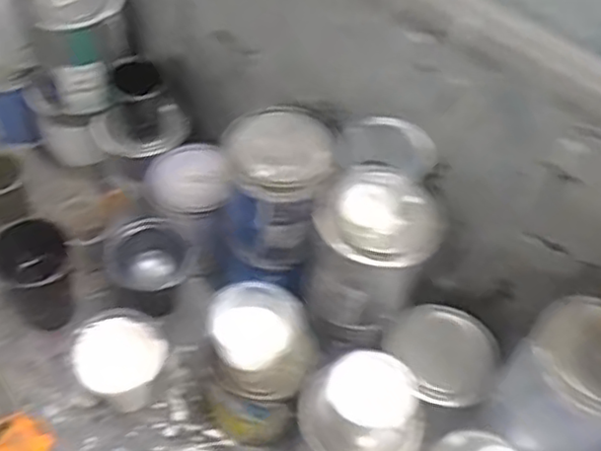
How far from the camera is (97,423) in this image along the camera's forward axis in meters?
0.761

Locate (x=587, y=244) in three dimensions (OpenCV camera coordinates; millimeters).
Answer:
(246, 16, 602)

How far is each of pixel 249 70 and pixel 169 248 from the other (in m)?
0.222

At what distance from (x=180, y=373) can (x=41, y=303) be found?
182 mm

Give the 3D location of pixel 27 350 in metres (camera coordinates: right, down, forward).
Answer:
(-0.325, 0.149, 0.809)

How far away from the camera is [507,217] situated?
63.8 centimetres

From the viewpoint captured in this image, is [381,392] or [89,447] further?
[89,447]

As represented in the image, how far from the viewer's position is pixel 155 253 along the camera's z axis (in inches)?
31.59

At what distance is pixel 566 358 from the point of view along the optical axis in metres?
0.560

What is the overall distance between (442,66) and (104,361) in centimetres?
42.9

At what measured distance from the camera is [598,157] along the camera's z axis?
1.765 ft

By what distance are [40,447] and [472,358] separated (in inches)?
18.18

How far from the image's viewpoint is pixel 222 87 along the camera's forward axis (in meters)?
0.785

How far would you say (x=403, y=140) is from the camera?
0.588m

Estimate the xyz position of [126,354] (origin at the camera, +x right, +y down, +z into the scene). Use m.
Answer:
(-0.176, 0.131, 0.693)

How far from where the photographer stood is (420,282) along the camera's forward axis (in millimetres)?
704

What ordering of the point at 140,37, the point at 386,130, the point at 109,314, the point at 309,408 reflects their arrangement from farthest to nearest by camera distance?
the point at 140,37, the point at 109,314, the point at 309,408, the point at 386,130

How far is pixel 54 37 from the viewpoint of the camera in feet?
2.481

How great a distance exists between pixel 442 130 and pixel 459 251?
0.507 ft

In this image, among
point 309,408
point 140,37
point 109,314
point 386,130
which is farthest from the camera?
point 140,37

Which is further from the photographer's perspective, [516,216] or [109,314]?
[109,314]

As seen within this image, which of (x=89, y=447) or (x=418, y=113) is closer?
(x=418, y=113)

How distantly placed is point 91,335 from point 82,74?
296 millimetres
